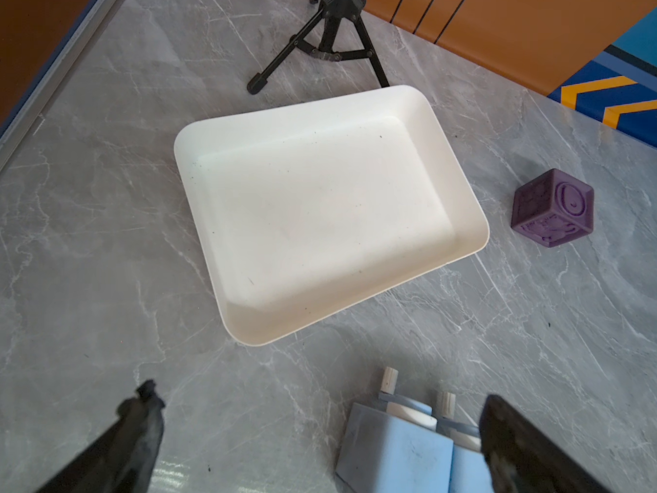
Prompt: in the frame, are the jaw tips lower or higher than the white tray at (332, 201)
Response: lower

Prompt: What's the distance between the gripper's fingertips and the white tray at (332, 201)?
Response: around 0.260 metres

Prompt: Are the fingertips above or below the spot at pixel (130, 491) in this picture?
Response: above

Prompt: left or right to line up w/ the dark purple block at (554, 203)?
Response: right

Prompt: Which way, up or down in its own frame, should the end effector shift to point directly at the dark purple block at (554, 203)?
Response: down

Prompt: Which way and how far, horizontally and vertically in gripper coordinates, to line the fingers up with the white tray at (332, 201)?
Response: 0.007 metres right, 0.043 metres down

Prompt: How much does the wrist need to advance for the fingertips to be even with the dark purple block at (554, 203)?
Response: around 0.265 metres

